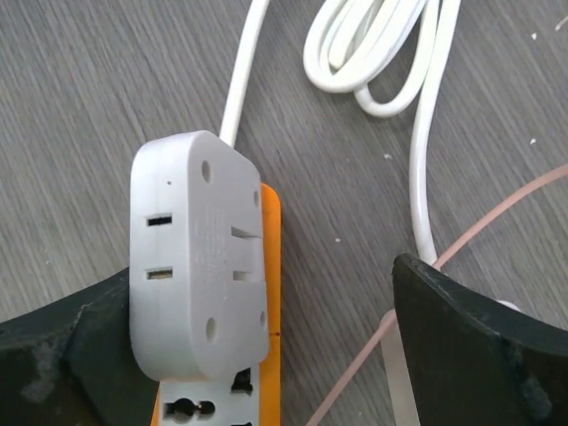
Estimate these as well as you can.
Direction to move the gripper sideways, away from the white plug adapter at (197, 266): right.
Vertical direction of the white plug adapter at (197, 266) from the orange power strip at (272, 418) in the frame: up
